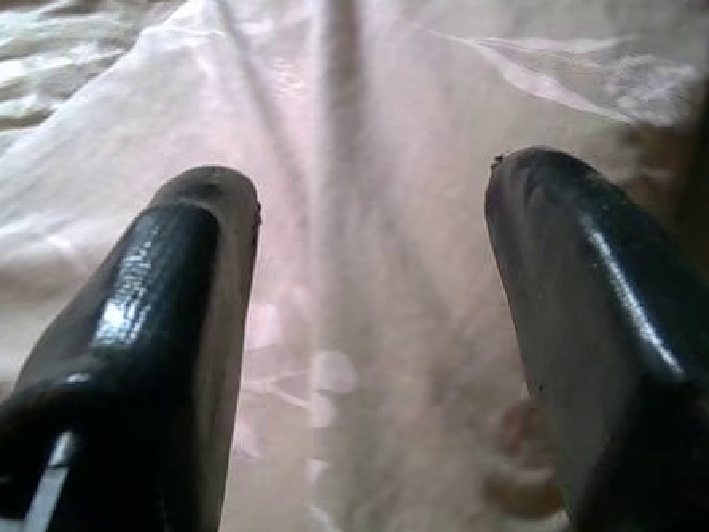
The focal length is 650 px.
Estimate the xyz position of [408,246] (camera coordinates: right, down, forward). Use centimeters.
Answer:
(2.4, -0.9, 27.9)

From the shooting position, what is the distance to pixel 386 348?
24.5 cm

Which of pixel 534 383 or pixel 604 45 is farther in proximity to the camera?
pixel 604 45

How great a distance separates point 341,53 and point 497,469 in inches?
9.94

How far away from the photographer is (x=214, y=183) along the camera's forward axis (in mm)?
79

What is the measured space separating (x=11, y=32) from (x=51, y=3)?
4.9 cm

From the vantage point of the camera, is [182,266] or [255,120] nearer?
[182,266]

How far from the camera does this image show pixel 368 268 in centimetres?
26.9

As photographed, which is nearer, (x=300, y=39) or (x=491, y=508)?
(x=491, y=508)

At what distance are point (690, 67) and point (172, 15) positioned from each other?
0.328m

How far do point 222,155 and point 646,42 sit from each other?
0.811 feet

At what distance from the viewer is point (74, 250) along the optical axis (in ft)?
0.994

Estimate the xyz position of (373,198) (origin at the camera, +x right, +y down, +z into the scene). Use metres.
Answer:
(0.009, -0.031, 0.298)

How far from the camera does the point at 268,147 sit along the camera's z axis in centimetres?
33.5

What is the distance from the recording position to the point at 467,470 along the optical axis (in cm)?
22.2

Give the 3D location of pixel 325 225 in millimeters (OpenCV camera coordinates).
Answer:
(-12, -18, 283)

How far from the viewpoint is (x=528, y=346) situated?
0.088 metres

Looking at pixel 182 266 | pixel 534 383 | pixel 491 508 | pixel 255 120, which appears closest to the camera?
pixel 182 266

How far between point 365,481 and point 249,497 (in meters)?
0.041

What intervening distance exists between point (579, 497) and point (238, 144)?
0.297 m

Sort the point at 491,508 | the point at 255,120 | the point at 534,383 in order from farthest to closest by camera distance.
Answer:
the point at 255,120, the point at 491,508, the point at 534,383

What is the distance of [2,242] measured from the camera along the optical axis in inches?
12.19

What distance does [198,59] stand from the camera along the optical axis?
0.394 meters
